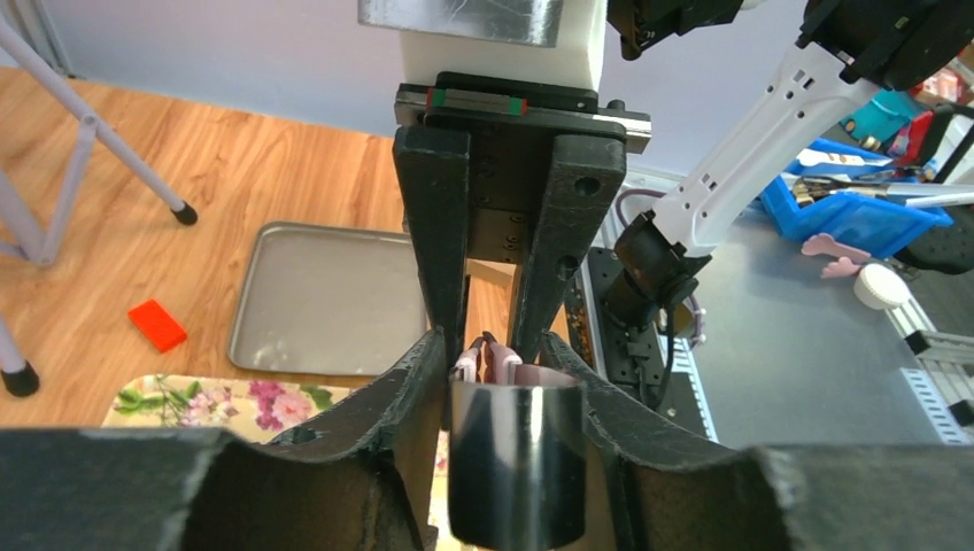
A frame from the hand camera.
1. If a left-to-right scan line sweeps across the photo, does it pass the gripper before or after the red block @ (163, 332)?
After
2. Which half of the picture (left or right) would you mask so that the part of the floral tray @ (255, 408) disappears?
Left
